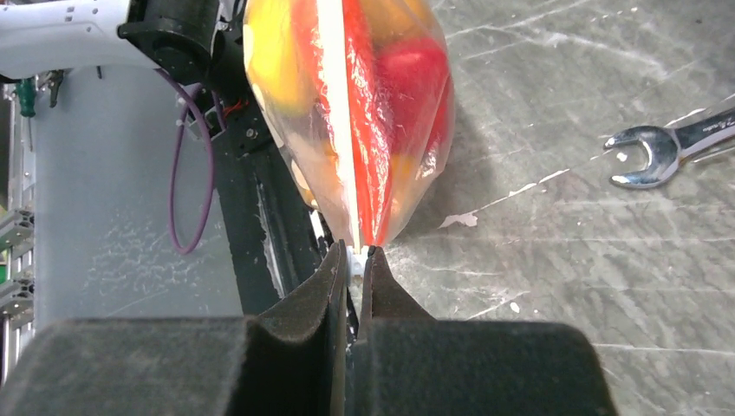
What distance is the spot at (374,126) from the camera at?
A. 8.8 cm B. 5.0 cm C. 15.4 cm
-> C
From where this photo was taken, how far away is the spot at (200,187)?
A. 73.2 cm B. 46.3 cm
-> B
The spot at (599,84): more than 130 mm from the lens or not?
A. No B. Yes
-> B
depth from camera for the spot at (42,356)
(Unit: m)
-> 0.031 m
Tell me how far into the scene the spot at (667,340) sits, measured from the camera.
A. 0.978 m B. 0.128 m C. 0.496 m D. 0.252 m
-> D
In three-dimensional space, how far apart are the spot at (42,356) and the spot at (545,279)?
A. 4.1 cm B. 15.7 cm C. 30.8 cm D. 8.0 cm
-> C
